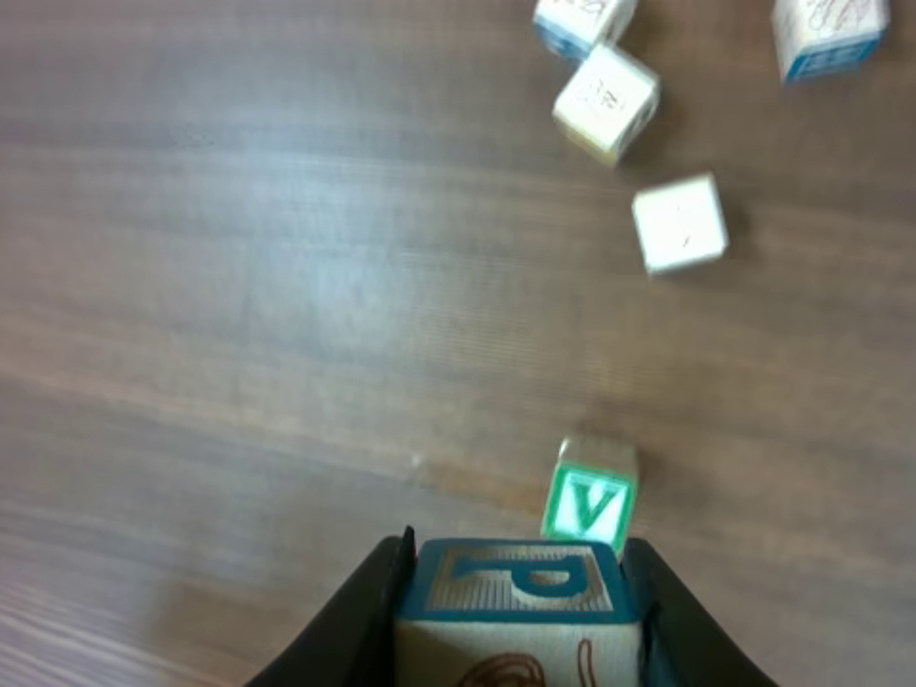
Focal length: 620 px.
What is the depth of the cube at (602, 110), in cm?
24.3
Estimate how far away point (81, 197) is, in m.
0.34
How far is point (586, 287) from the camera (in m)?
0.28
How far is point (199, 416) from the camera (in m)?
0.33
